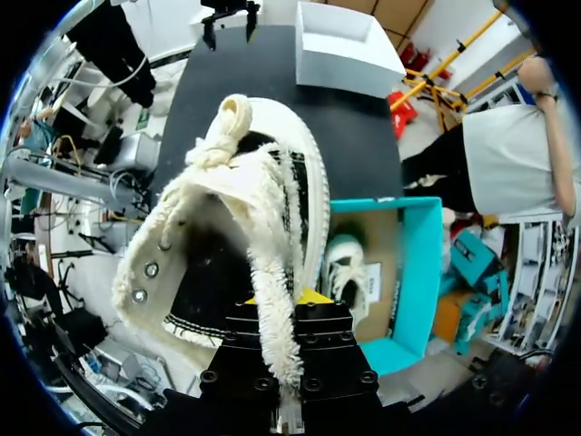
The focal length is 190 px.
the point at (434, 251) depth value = 32.1 cm
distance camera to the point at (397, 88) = 131.7 cm
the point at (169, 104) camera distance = 117.4 cm
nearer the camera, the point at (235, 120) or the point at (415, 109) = the point at (235, 120)
